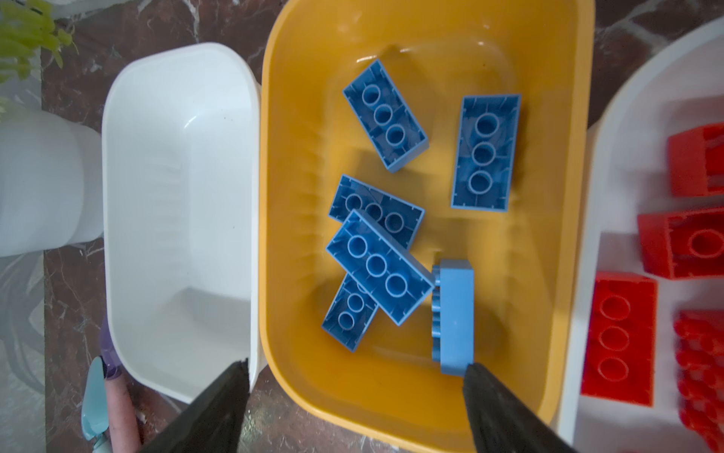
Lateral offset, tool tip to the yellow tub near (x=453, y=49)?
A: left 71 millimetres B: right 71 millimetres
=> B
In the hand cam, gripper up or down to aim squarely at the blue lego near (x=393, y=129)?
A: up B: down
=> A
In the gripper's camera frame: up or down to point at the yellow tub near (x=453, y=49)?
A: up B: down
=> A
